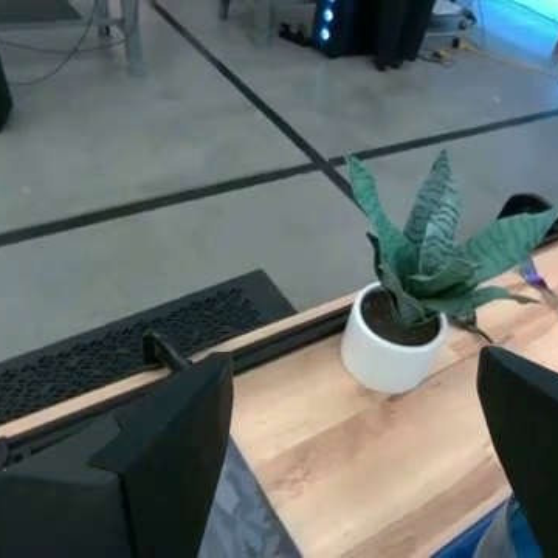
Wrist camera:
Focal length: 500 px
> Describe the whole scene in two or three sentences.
A green leafy plant in a white pot sits on a light wooden tabletop, with a fork near it and dark gripper fingers at the bottom corners of the view. Beyond the table is a grey floor crossed by dark lines. In the background there are table legs, cables and a black computer-like case with glowing blue lights.
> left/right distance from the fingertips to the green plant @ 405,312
8.0 centimeters right
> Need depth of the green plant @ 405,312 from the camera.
47.5 centimeters
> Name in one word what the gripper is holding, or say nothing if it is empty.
Nothing
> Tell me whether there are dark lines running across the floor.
Yes, there are.
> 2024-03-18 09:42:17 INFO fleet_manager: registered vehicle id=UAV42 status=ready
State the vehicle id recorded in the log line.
The vehicle id is UAV42.
